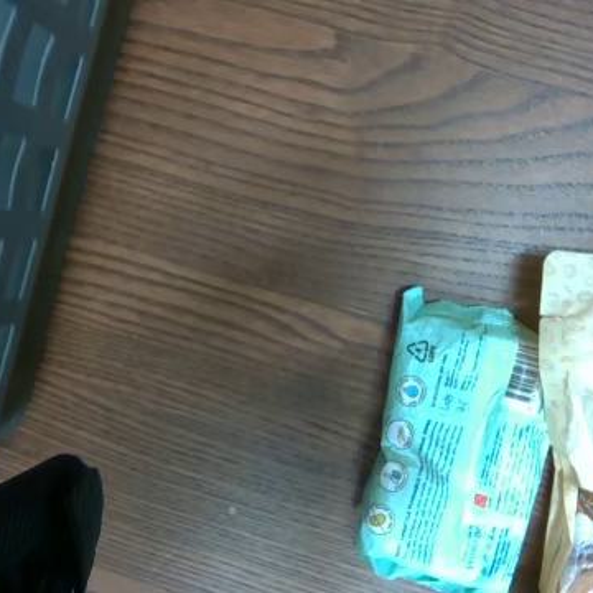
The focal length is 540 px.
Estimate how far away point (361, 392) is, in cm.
25.4
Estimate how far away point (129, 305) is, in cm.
25.9
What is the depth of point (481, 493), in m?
0.228
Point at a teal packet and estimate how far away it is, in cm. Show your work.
Location: (455, 480)
Opposite edges: (384, 429), (542, 461)
Size in the image = √((542 - 384)² + (461 - 429)²) = 161 px
True size ≈ 6.9 cm
Distance from the camera = focal length · true size / size in the image = 540 · 6.9 / 161 = 23.1 cm
